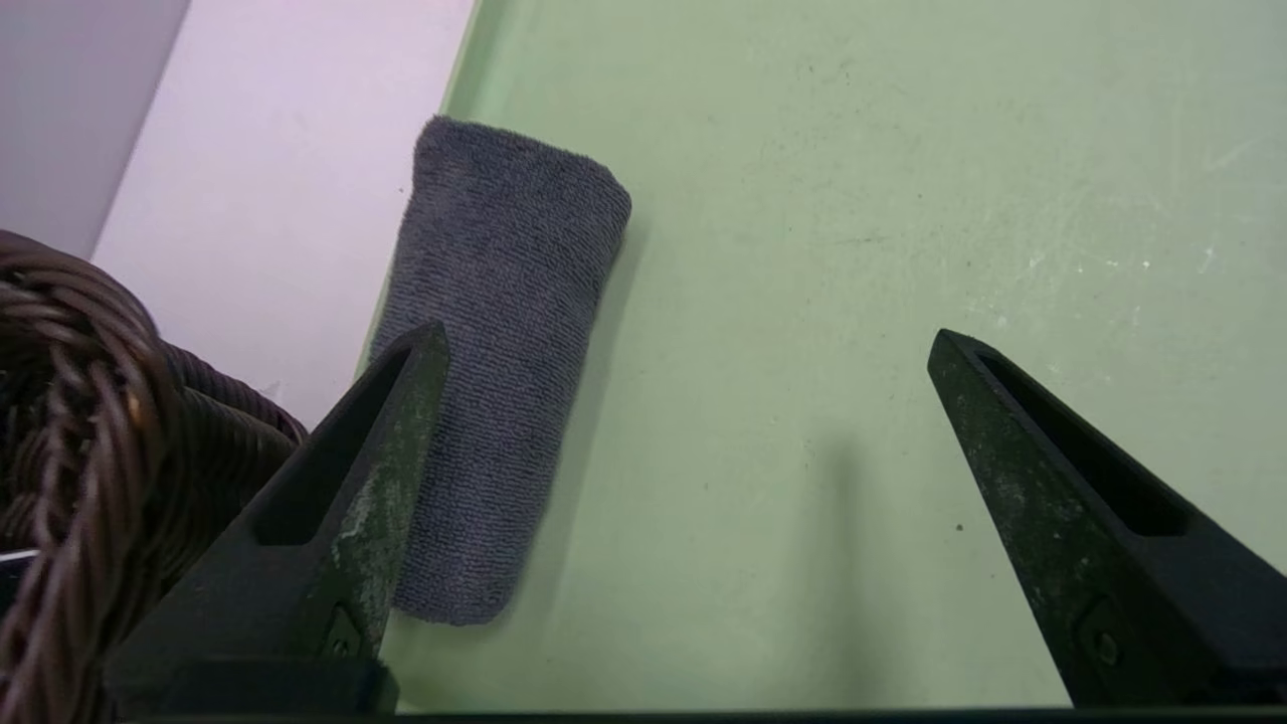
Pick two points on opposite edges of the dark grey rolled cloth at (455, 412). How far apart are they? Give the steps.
Real size: about 12.0 cm
Edges: (399, 606), (534, 140)
Size in the image = sqrt((534 - 399)^2 + (606 - 140)^2) = 485 px
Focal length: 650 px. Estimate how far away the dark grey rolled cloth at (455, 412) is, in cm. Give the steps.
Depth = focal length * real size / size in the image = 650 * 12.0 / 485 = 16.1 cm
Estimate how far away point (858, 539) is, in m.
0.165
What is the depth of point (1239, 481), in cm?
14.5
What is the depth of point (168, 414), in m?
0.124
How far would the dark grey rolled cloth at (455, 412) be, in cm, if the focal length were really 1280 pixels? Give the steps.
Depth = focal length * real size / size in the image = 1280 * 12.0 / 485 = 31.7 cm
